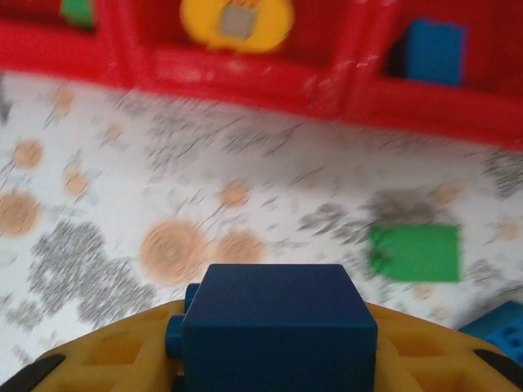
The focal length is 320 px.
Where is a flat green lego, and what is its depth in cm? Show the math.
Position in the image: (413, 253)
Endpoints: (415, 224), (415, 282)
Size in pixels = 282 - 224 = 58 px
Physical size: about 3.1 cm
Depth = focal length * physical size / size in pixels = 320 * 3.1 / 58 = 17.1 cm
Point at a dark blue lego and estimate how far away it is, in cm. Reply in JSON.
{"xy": [278, 322], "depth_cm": 6.2}
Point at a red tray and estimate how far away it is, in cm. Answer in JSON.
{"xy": [244, 69], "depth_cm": 17.0}
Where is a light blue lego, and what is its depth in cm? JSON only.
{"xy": [503, 327], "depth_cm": 18.2}
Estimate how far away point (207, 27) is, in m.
0.181
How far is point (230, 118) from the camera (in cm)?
21.2
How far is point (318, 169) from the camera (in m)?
0.209
